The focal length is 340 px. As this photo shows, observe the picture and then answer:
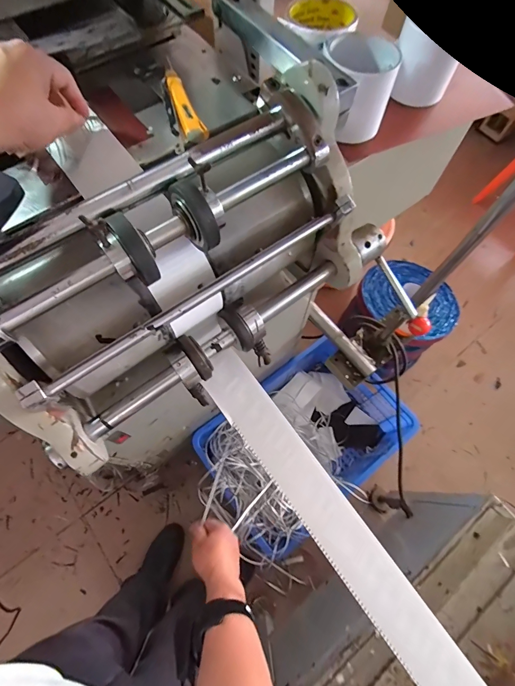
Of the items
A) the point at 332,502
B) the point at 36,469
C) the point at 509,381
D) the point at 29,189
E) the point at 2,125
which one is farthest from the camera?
the point at 509,381

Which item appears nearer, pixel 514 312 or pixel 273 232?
pixel 273 232

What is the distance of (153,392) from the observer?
16.33 inches

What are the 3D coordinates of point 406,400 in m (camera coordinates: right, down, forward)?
(0.564, 0.218, 1.296)

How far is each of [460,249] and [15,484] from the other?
144.7cm

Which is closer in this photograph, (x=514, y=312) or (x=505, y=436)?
(x=505, y=436)

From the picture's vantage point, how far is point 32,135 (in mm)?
301

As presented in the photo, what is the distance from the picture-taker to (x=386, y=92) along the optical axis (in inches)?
15.37

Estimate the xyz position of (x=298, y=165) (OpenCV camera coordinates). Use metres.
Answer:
(0.043, -0.187, 0.359)

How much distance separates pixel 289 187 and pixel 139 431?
1.793 feet

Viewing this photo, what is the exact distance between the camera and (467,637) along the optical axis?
1.693 feet

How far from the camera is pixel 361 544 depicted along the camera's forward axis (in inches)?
18.32

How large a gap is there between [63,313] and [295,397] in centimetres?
96.2

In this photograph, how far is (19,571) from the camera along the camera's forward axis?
1.065 m

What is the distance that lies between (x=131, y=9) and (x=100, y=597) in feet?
4.442

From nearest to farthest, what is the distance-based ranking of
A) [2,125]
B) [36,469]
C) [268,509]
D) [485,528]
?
[2,125], [485,528], [268,509], [36,469]

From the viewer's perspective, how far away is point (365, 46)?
392 millimetres

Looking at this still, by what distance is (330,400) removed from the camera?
4.136 ft

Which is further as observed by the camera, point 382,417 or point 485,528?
point 382,417

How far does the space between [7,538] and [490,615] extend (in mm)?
1318

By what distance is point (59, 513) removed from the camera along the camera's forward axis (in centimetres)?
112.6

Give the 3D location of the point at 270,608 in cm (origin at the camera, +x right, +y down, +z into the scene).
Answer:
(3.9, 80.5, 103.2)

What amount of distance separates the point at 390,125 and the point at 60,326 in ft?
1.589
